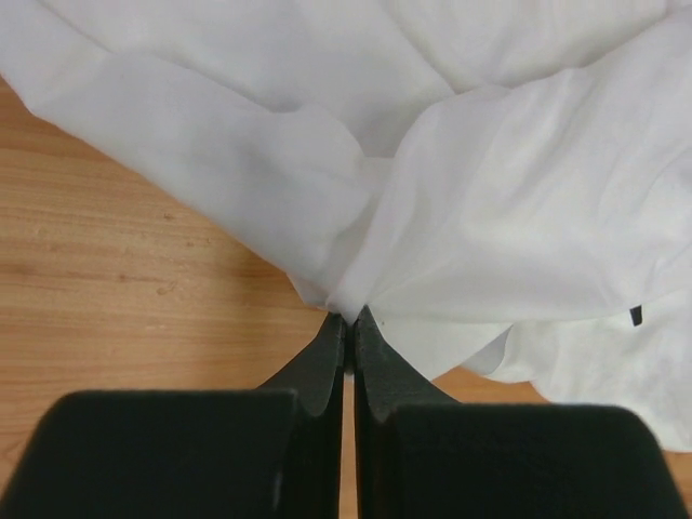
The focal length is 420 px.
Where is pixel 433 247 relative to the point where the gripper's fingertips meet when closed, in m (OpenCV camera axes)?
(0.035, -0.027, 0.033)

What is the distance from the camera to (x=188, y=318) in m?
0.193

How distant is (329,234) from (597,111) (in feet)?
0.452

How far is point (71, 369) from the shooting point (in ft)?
0.602

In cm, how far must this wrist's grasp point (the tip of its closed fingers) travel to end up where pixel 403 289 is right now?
4.0

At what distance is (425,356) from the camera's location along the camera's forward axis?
19.4 centimetres

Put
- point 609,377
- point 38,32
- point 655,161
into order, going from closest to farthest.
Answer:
point 38,32, point 655,161, point 609,377

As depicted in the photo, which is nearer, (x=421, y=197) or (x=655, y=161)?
(x=421, y=197)

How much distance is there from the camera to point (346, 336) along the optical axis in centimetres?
11.8

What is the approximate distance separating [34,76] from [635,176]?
260mm

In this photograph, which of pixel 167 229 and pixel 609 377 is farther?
pixel 609 377

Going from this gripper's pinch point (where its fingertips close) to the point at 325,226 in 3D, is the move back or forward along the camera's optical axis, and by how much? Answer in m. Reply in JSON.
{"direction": "forward", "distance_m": 0.023}

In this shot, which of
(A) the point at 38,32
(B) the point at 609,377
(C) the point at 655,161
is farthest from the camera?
(B) the point at 609,377

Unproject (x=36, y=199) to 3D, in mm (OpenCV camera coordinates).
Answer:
(-129, -26, 170)

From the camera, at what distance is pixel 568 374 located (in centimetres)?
23.9

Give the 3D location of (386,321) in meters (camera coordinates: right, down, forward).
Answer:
(0.015, 0.026, 0.186)

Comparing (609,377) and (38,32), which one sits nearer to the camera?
(38,32)

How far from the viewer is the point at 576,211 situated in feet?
0.654

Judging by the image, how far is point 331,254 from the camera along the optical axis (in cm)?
17.3

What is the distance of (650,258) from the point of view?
8.68 inches

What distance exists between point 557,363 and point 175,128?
0.739 feet

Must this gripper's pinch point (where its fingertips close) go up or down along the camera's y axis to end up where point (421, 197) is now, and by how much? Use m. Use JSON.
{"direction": "up", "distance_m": 0.048}

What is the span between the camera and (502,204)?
189 millimetres

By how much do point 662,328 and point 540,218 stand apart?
0.132 metres

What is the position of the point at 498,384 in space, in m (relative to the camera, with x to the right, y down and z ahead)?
(0.085, 0.071, 0.244)

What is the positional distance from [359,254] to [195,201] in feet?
0.227
